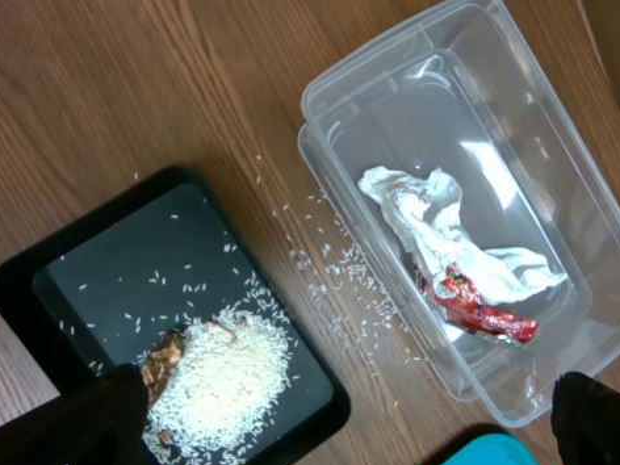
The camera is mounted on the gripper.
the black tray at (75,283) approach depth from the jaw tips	0.243 m
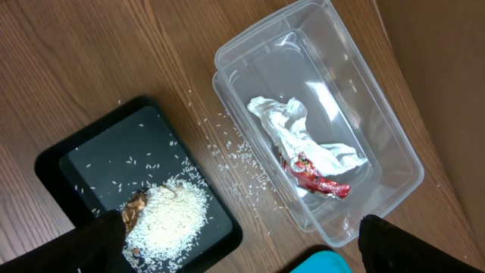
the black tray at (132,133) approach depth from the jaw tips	0.275 m
